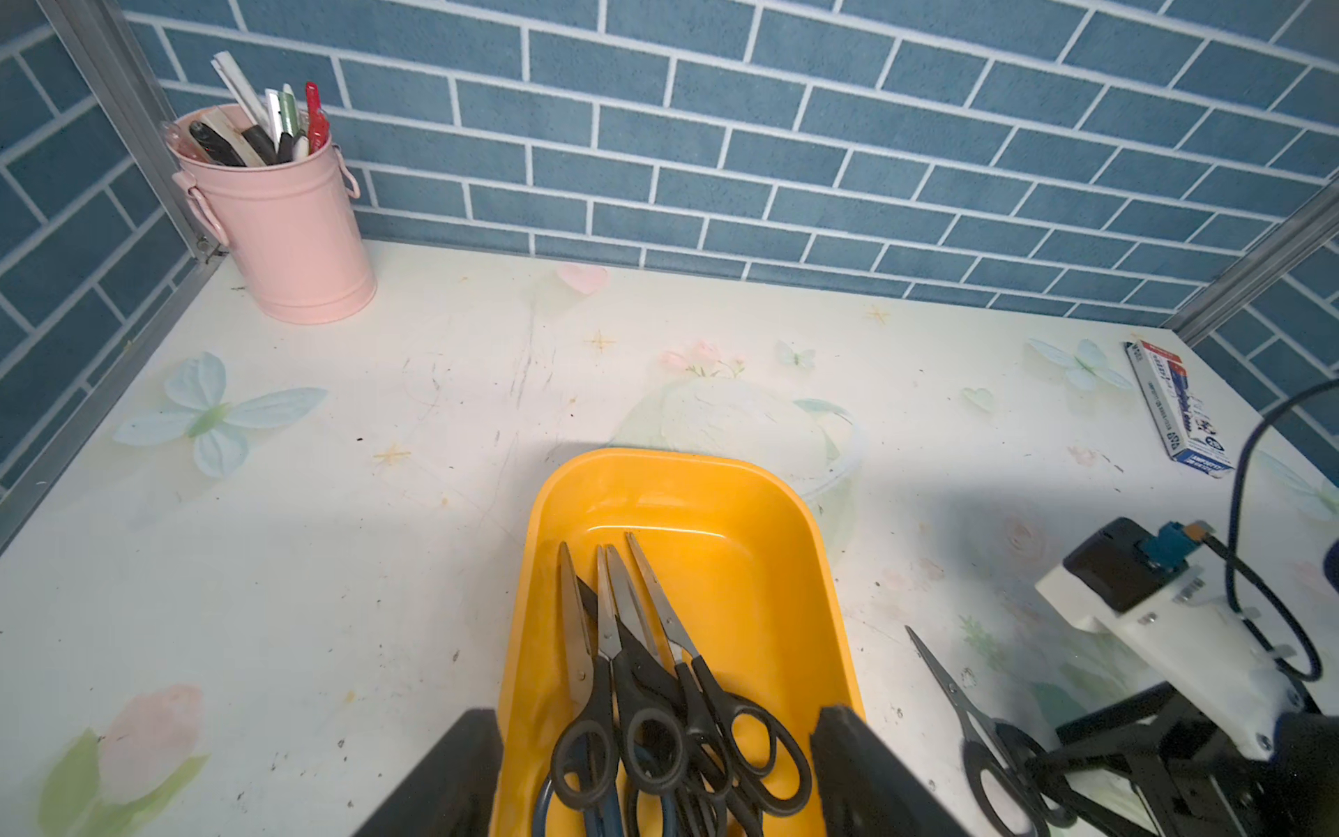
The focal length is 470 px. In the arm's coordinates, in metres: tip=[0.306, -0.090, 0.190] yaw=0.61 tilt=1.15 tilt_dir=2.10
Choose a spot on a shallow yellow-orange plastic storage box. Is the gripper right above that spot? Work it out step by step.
Shallow yellow-orange plastic storage box: at (724, 501)
Spot straight below the gripper: (591, 790)
Offset right in the image ≈ 0.076 m
Offset up in the image ≈ 0.151 m
Image right, in the arm's axes = (cos(yaw), sin(yaw)) = (cos(0.61), sin(0.61)) = (0.820, 0.573)
Image up, in the arm's axes = (-sin(yaw), cos(yaw)) = (-0.573, 0.820)
Move = offset right * image right + offset up * image up = 0.076 * (0.820, 0.573) + 0.151 * (-0.573, 0.820) = (-0.024, 0.167) m
Target = tip + move = (0.306, -0.090) + (-0.024, 0.167) = (0.282, 0.077) m
Length of the move = sqrt((-0.024)^2 + 0.167^2) = 0.169 m
Lined up (within 0.02 m)? 0.169 >= 0.02, so no
